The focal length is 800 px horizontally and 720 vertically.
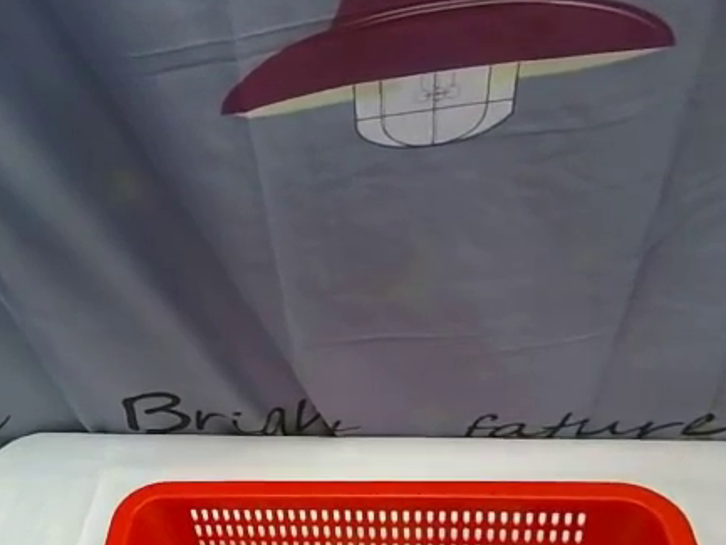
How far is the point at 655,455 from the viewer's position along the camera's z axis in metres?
0.64

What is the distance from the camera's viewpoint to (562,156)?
46.2cm

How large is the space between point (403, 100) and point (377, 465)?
12.13 inches

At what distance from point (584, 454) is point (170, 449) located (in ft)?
1.08

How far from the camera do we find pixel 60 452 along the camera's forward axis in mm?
666

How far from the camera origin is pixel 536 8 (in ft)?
1.32

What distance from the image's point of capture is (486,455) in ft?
2.08

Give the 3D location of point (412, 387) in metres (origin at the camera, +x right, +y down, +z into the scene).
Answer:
(0.036, 0.096, 0.612)

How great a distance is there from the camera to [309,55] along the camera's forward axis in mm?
407

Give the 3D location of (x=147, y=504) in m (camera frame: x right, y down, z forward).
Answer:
(-0.141, 0.172, 0.503)

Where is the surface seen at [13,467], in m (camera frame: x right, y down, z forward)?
(-0.310, 0.192, 0.657)

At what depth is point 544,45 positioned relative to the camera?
16.34 inches

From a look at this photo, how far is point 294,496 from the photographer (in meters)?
0.57

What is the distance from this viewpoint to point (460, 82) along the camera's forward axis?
0.42 metres

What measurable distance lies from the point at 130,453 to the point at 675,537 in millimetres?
414
